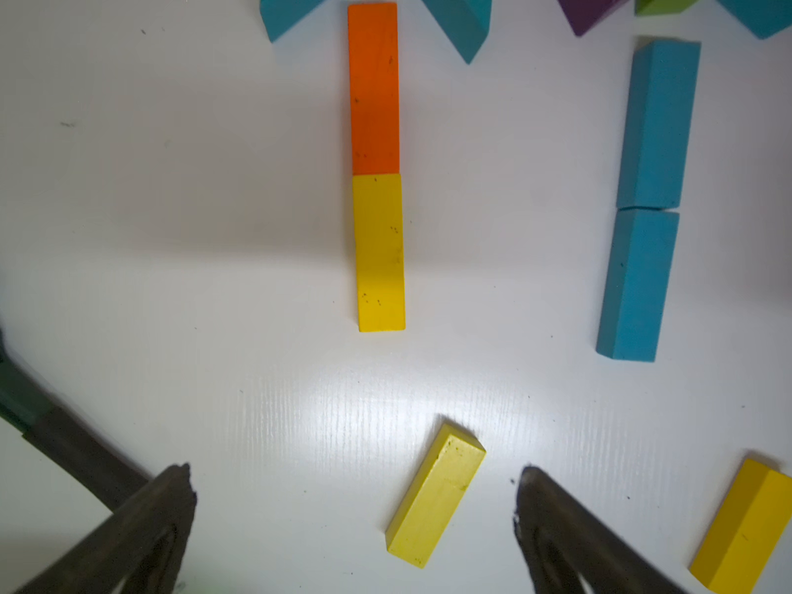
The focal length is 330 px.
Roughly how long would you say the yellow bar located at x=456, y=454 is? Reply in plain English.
The estimate for the length of the yellow bar located at x=456, y=454 is 9.2 centimetres.
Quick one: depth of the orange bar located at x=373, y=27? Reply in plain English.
Judging by eye, the orange bar located at x=373, y=27 is 19.1 centimetres from the camera.
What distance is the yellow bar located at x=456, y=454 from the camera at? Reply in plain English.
The yellow bar located at x=456, y=454 appears at a camera distance of 21.8 centimetres.
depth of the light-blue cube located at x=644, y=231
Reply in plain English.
The picture puts the light-blue cube located at x=644, y=231 at a depth of 20.6 centimetres.
